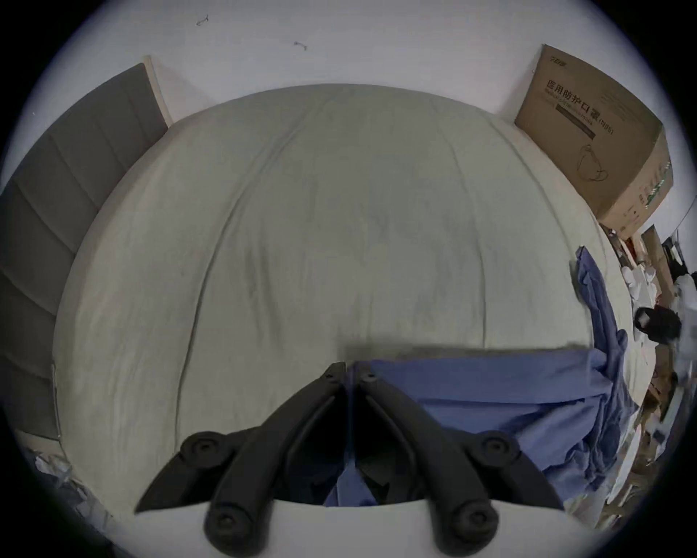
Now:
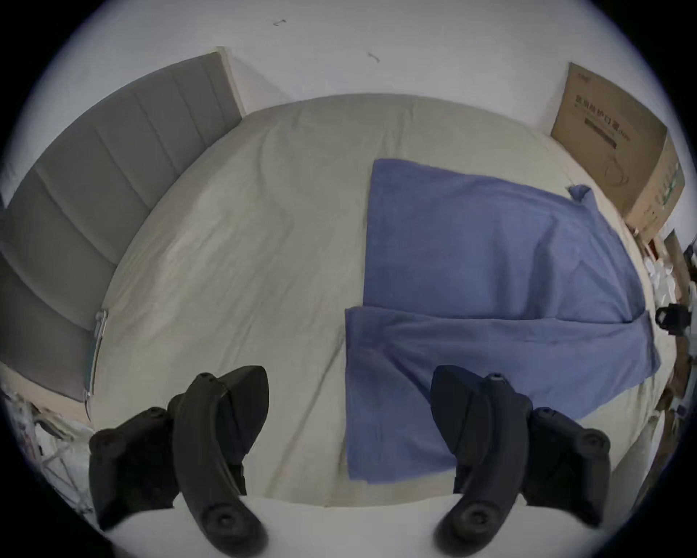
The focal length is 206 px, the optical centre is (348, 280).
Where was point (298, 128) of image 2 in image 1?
[193, 144]
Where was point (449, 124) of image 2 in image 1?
[371, 113]
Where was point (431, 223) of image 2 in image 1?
[252, 293]
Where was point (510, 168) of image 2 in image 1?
[439, 166]
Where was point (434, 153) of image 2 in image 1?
[318, 159]
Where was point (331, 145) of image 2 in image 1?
[203, 168]
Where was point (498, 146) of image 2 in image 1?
[432, 136]
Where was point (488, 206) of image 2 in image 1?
[366, 243]
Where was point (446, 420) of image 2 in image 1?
on the gripper
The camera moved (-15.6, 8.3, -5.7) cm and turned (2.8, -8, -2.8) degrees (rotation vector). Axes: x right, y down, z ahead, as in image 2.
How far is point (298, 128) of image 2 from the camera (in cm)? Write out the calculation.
In image 1: (193, 144)
Lens distortion: too large to triangulate
Estimated depth ≈ 41.9 cm
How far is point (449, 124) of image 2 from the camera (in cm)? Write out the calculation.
In image 1: (371, 113)
Lens distortion: too large to triangulate
Estimated depth ≈ 40.2 cm
